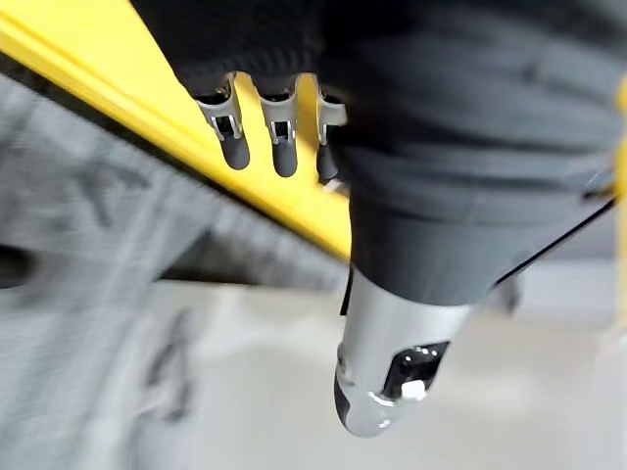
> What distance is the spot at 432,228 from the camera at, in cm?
about 6.2 centimeters
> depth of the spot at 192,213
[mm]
about 645 millimeters
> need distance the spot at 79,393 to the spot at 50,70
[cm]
about 48.6 centimeters
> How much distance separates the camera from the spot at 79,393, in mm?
about 483 millimeters
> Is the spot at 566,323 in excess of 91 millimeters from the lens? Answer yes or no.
yes
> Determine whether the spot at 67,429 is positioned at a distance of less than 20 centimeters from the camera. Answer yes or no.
no
